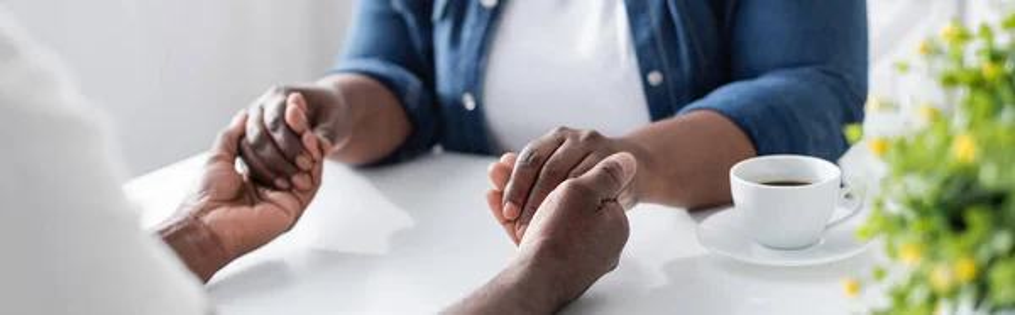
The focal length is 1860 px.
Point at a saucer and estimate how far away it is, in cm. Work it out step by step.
Location: (753, 253)
Edges: (697, 236), (866, 248)
Apparent span = √((866 − 697)² + (248 − 236)²) = 169 px
Real span ≈ 14.6 cm
Distance from the camera = focal length × real span / apparent span = 1860 × 14.6 / 169 = 160.7 cm
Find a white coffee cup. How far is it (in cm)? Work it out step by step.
Location: (789, 200)
Edges: (733, 195), (861, 204)
Apparent span = √((861 − 733)² + (204 − 195)²) = 128 px
Real span ≈ 10.9 cm
Distance from the camera = focal length × real span / apparent span = 1860 × 10.9 / 128 = 158.4 cm
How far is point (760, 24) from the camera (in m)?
1.858
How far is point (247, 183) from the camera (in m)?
1.802
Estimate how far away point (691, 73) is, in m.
1.919
